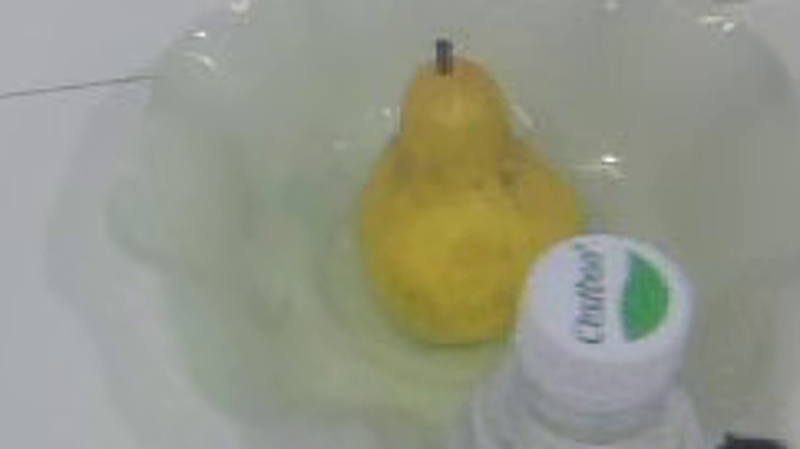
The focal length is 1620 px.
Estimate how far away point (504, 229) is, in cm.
47.3
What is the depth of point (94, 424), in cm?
50.7
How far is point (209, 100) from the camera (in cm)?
54.1
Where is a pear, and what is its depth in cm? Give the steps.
Position in the image: (467, 203)
Edges: (387, 310), (514, 129)
Size in the image = √((514 - 387)² + (310 - 129)²) = 221 px
Real size ≈ 6.7 cm
Depth = focal length · real size / size in the image = 1620 · 6.7 / 221 = 49.1 cm
